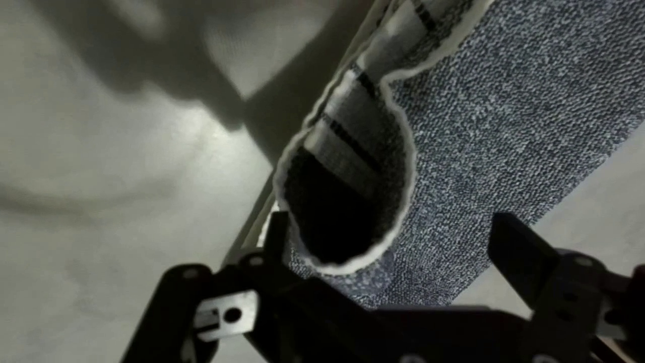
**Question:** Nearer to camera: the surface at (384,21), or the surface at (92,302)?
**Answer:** the surface at (384,21)

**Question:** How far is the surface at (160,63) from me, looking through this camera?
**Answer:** 15.9 centimeters

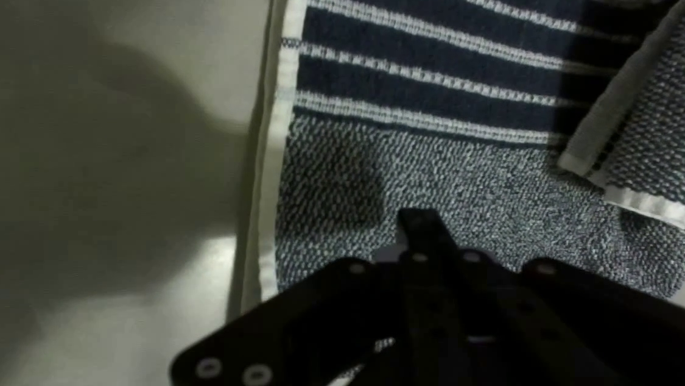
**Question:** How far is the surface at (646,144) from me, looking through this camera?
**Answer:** 20.4 centimeters

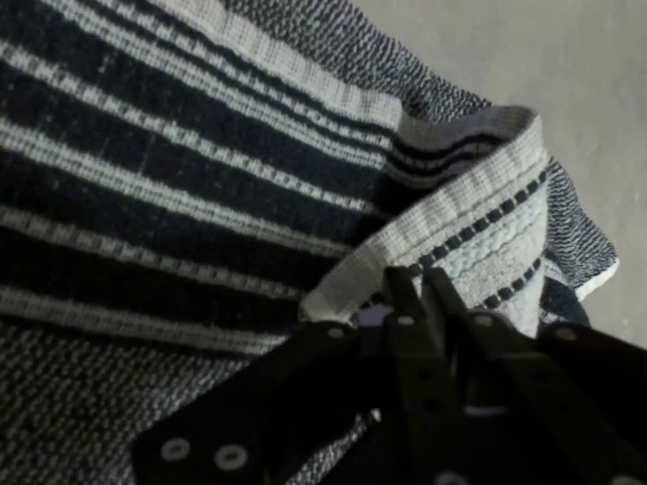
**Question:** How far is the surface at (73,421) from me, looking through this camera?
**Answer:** 14.0 centimeters

